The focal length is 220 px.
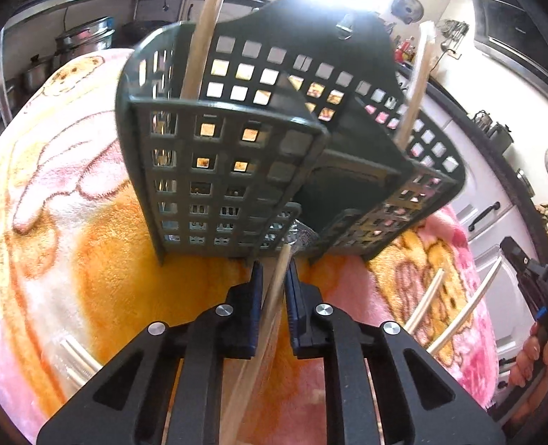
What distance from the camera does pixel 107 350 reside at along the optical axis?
0.270ft

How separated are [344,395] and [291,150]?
75mm

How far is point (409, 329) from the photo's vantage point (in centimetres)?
15.1

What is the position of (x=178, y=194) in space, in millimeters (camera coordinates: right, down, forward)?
(-38, -11, 81)

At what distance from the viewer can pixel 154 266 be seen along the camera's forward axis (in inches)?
4.79

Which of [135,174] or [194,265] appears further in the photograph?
[194,265]

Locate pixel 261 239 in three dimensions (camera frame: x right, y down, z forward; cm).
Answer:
(-0.7, 1.0, 12.2)

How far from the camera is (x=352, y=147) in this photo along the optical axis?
11.6 cm

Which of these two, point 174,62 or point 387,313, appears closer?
point 174,62

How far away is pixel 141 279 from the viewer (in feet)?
0.38

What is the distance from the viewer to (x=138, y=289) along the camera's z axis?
110 millimetres

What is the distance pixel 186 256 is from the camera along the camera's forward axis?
5.23 inches

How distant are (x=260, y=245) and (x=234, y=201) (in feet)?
0.15

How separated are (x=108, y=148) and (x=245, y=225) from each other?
0.16 meters

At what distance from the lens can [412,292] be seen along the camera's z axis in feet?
0.60

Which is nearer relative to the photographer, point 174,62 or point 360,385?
point 360,385

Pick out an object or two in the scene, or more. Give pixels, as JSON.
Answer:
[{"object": "dark green slotted utensil basket", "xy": [235, 169]}]

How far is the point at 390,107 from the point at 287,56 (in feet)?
0.28
